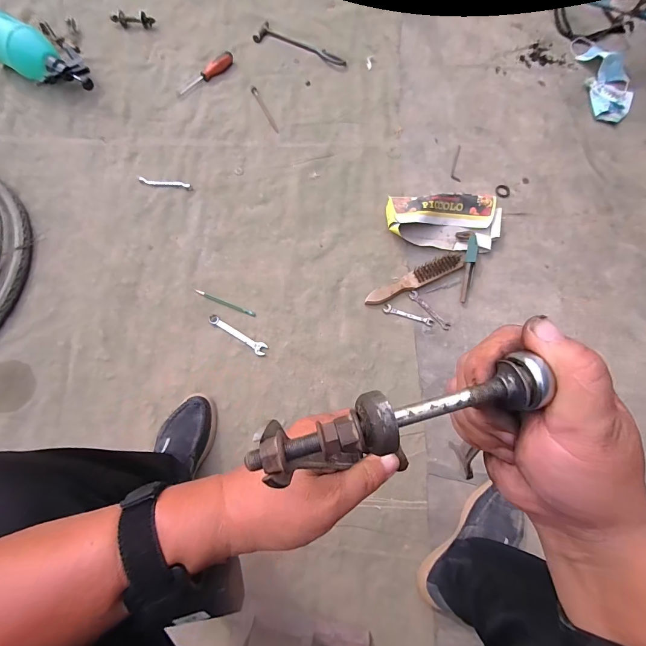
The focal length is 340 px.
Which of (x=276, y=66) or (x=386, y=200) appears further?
(x=276, y=66)

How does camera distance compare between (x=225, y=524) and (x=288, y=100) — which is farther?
(x=288, y=100)

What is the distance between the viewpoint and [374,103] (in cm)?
96.9

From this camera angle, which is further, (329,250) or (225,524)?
(329,250)

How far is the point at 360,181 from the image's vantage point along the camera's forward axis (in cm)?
89.4

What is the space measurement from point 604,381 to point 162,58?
1.288 m

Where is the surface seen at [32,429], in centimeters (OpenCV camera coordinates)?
(-61.9, 22.7, 72.8)

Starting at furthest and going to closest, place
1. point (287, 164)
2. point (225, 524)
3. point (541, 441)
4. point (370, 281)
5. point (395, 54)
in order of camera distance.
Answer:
point (395, 54) → point (287, 164) → point (370, 281) → point (225, 524) → point (541, 441)

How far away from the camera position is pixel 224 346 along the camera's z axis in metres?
0.793

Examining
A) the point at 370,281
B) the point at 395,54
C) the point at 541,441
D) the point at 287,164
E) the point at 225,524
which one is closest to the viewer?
the point at 541,441

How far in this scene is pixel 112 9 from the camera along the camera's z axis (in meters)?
1.008

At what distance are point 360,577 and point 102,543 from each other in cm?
59.9

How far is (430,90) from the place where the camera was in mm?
982

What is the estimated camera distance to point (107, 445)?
72.7cm

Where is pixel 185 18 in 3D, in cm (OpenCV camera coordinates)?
(-40.8, -90.1, 101.1)

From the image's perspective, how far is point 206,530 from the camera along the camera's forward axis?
0.209 meters

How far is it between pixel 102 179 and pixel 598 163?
4.285ft

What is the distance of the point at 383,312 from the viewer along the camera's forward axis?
0.801m

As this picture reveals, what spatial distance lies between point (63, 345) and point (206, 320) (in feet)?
1.024

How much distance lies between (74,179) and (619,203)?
1.385 meters

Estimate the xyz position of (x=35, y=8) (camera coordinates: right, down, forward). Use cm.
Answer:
(-83.7, -91.6, 99.7)

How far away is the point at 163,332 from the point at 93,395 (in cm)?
19.5

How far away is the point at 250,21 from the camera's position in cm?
101.7
